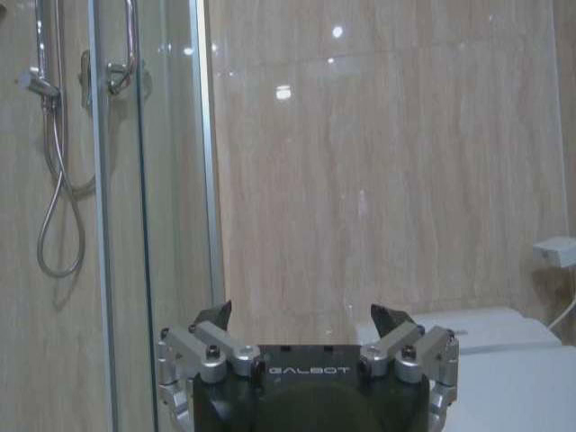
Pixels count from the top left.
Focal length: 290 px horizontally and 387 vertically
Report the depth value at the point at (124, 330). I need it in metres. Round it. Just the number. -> 0.41
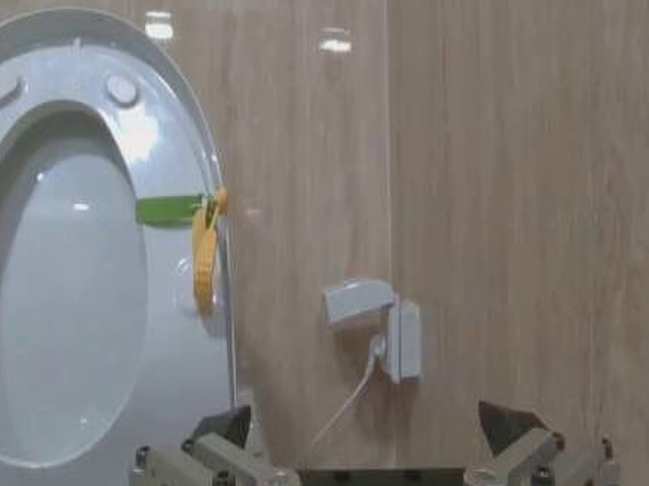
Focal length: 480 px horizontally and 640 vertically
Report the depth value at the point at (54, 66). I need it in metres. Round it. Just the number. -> 0.58
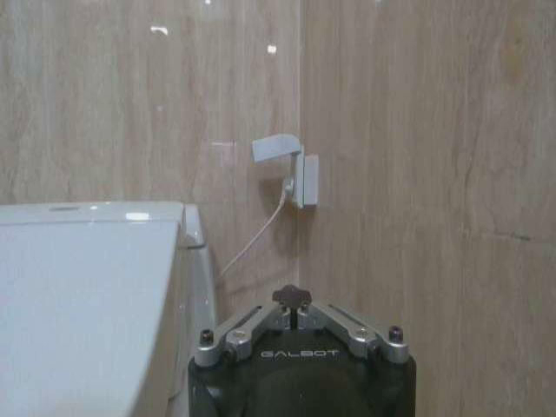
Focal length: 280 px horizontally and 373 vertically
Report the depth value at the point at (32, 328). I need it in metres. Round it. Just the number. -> 0.26
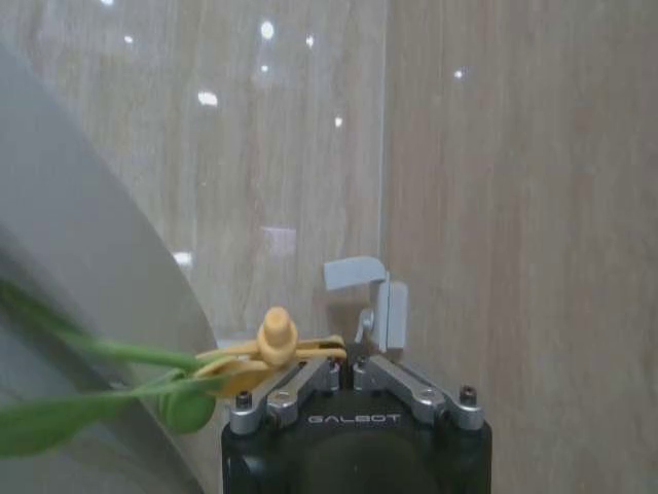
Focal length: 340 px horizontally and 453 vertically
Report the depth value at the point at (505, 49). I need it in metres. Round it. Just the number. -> 0.35
